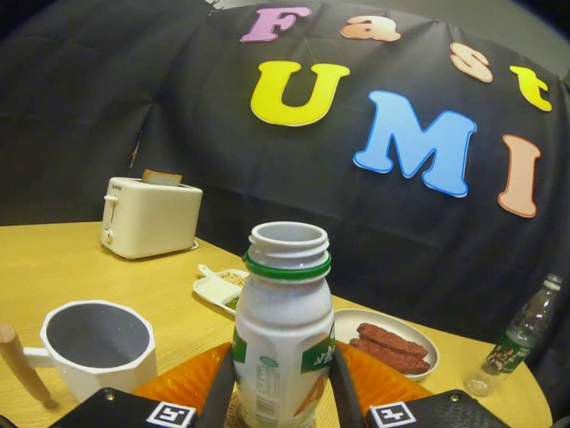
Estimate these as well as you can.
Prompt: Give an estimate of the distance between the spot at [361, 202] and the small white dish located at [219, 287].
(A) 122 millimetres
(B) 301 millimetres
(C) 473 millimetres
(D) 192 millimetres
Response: C

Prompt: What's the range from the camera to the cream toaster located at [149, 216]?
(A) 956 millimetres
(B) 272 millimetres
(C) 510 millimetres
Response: C

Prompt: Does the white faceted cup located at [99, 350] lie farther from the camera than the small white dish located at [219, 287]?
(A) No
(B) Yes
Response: A

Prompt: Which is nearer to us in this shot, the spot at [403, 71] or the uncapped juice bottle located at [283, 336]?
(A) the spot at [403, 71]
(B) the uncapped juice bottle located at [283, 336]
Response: B

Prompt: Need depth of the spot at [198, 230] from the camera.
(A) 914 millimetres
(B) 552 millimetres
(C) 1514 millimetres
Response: A

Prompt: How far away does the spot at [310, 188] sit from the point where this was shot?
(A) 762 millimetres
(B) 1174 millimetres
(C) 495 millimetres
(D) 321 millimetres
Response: A

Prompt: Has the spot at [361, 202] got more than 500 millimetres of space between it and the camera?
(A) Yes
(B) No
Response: A

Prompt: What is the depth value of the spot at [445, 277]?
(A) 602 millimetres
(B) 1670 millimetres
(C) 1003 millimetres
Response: A

